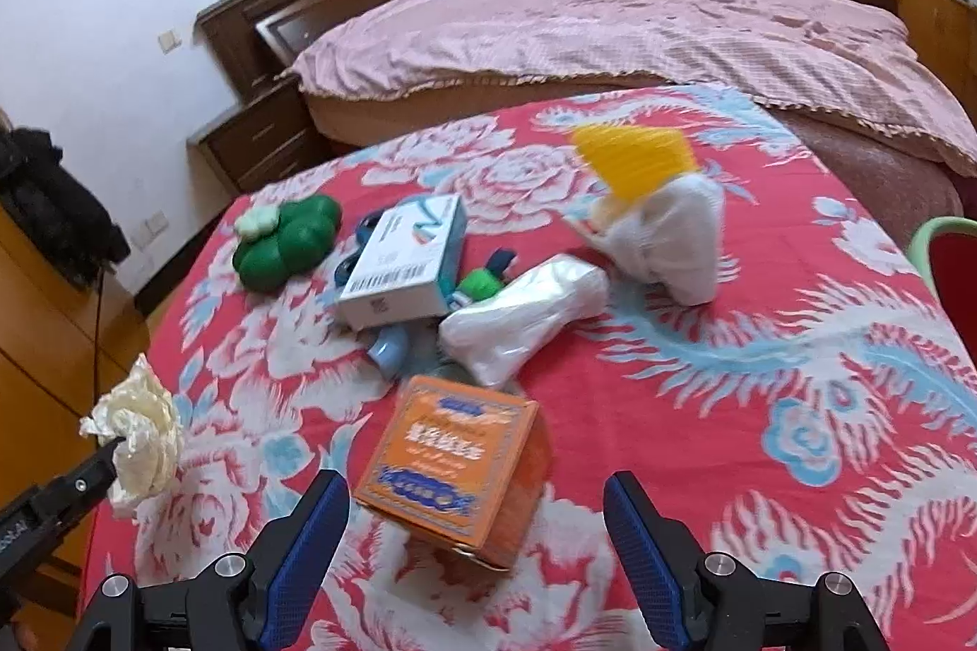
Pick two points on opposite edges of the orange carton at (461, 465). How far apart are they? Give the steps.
True size ≈ 4.8 cm
Edge pixels: (428, 539), (495, 392)
Apparent size = √((495 - 428)² + (539 - 392)²) = 162 px
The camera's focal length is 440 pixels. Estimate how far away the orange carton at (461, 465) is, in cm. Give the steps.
Distance from the camera = focal length · true size / apparent size = 440 · 4.8 / 162 = 13.0 cm
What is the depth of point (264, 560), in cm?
7.6
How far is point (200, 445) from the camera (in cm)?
22.2
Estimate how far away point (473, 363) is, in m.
0.178
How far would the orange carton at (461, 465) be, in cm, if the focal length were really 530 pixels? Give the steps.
Distance from the camera = focal length · true size / apparent size = 530 · 4.8 / 162 = 15.7 cm
